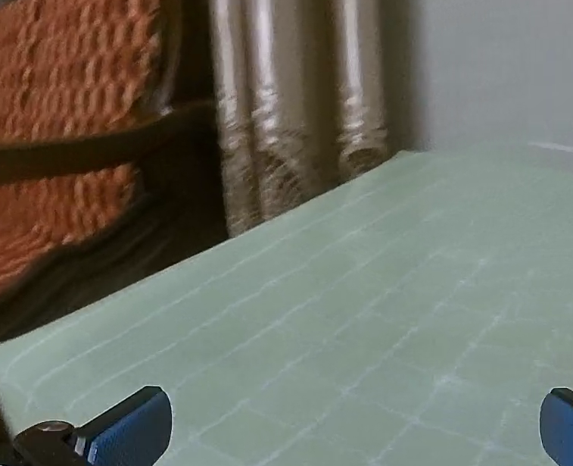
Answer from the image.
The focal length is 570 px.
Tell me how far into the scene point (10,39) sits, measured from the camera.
~117.5 cm

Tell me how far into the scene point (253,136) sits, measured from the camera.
~69.7 cm

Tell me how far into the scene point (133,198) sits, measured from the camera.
~80.4 cm

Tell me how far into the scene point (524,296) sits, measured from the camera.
~32.7 cm

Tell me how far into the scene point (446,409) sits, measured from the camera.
~24.1 cm

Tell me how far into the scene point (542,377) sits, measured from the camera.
~25.1 cm

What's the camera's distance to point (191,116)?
~74.7 cm

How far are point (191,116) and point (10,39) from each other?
~74.6 cm

